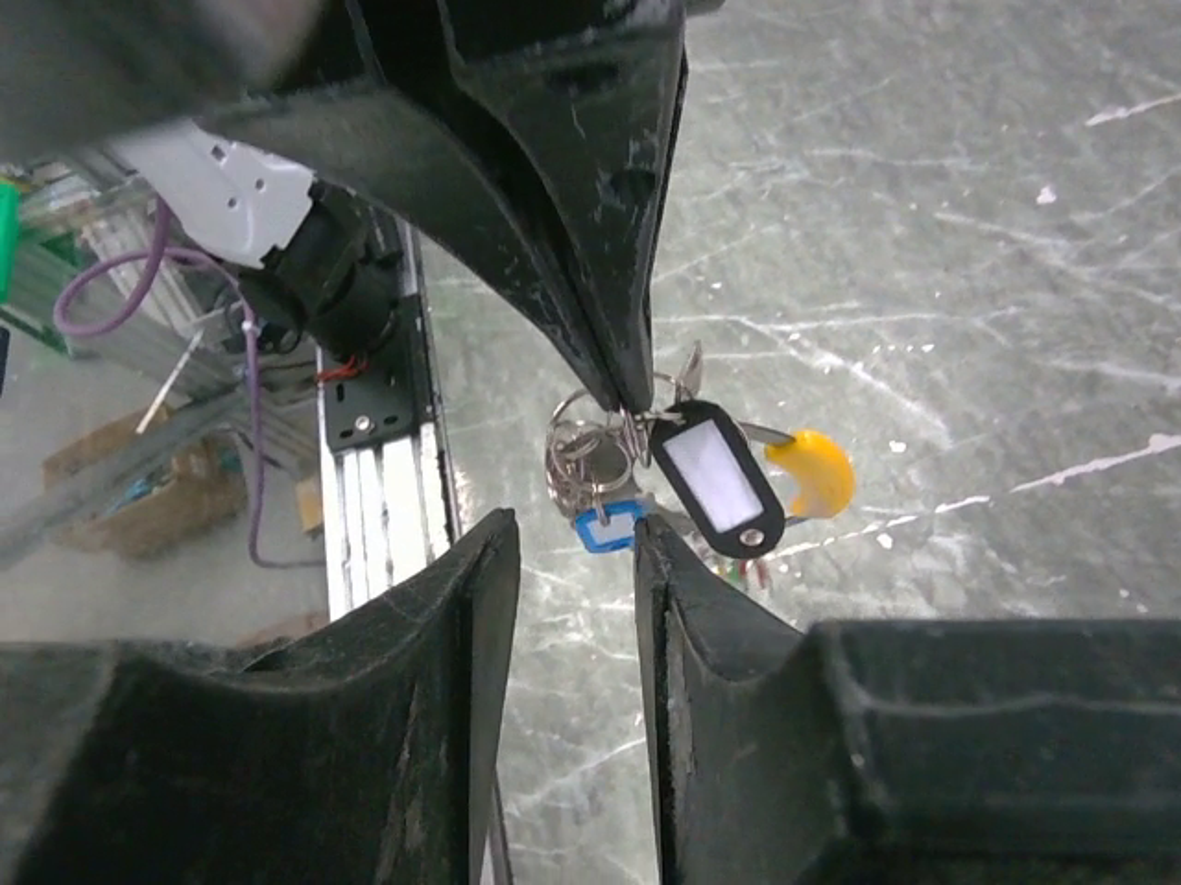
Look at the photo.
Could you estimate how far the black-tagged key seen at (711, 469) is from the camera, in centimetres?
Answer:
18.7 centimetres
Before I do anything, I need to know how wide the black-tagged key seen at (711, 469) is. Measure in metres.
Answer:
0.022 metres
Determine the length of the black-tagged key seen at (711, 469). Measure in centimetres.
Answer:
4.7 centimetres
